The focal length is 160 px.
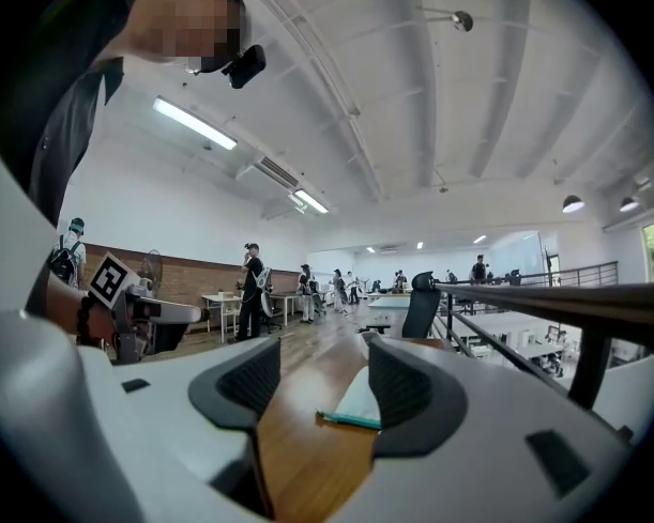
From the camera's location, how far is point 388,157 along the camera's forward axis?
111.12 inches

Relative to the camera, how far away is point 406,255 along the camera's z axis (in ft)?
17.265

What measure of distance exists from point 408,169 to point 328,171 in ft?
6.004

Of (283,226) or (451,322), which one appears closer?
(451,322)

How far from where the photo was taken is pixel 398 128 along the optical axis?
7.064ft

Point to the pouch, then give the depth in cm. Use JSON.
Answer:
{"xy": [358, 404], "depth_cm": 30.6}

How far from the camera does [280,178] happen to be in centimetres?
240.6

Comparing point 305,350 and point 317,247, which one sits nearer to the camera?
point 305,350

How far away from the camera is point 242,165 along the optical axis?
2.329m

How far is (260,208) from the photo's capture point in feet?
12.624

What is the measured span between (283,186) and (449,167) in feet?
12.247

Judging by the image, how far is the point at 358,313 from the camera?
16.349ft

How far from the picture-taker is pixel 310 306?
4.146m

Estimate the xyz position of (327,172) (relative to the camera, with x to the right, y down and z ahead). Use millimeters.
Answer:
(7, -1915, 3203)

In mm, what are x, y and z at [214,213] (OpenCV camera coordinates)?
(-2305, -985, 2824)

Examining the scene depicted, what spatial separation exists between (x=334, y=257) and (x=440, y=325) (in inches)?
161.26

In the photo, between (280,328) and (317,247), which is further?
(317,247)

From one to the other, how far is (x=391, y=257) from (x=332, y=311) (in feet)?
9.213
